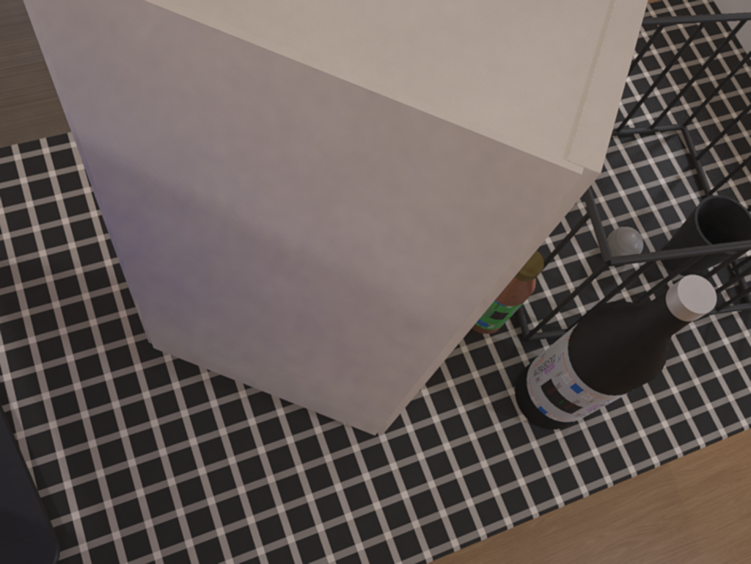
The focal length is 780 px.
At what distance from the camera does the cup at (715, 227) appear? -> around 90.2 centimeters
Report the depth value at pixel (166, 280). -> around 59.5 centimeters
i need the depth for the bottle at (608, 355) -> around 64.5 centimeters
